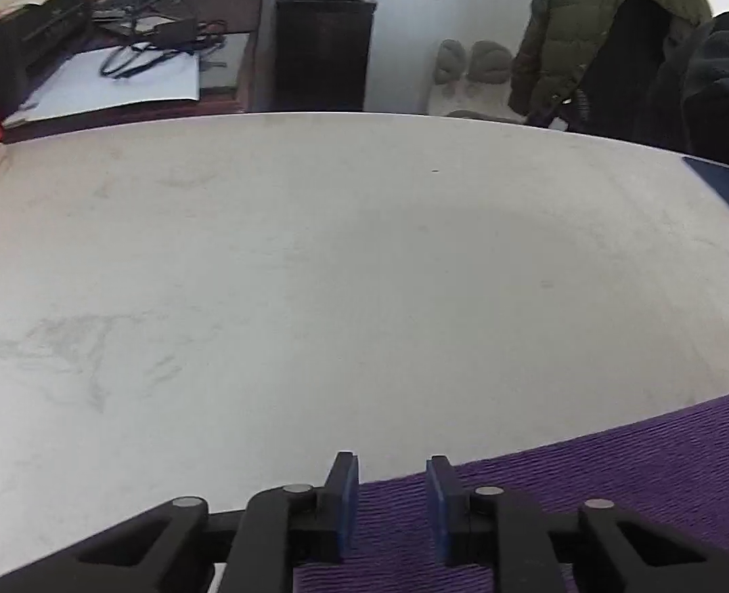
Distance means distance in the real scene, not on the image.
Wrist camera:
est. distance point <673, 310> to point <538, 312>:
0.108m
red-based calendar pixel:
red-based calendar not found
est. distance point <564, 72> to point <82, 173>:
1.150m
